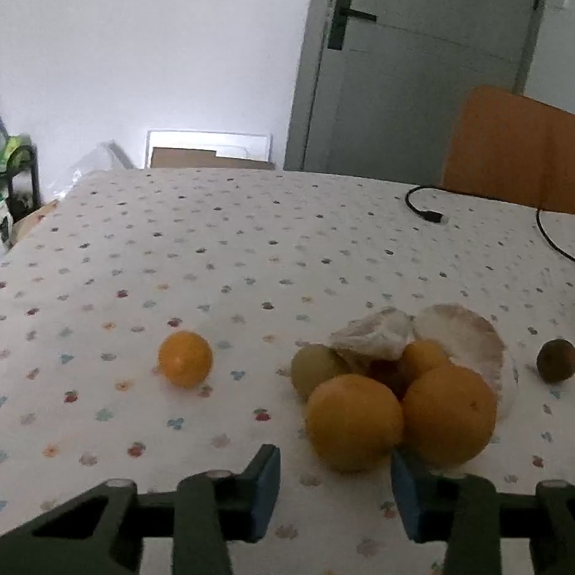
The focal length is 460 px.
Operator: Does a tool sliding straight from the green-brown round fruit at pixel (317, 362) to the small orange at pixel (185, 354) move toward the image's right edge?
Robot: No.
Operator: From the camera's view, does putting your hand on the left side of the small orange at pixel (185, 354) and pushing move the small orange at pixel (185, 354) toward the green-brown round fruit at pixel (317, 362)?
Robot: Yes.
